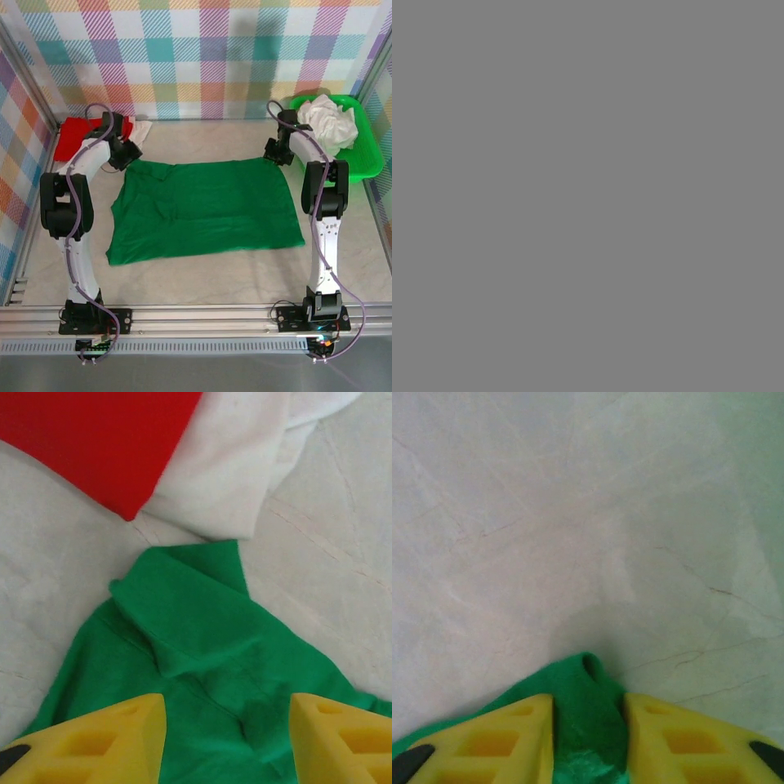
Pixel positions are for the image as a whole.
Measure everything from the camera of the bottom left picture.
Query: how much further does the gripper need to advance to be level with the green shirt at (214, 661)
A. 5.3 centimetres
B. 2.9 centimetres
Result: A
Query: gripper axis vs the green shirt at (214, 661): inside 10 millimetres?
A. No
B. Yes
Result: A
